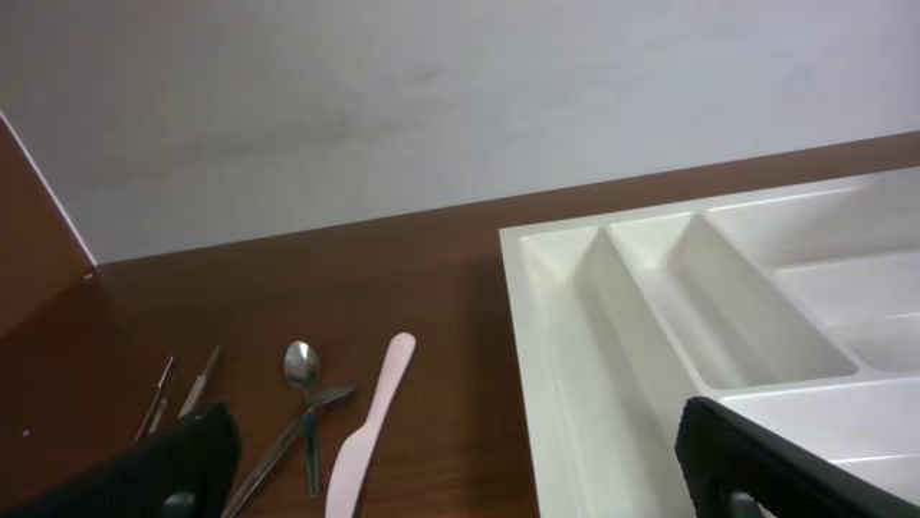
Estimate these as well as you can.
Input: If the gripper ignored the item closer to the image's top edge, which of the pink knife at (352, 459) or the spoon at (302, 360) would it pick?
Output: The pink knife.
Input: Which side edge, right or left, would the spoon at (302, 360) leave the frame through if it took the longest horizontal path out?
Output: Right.
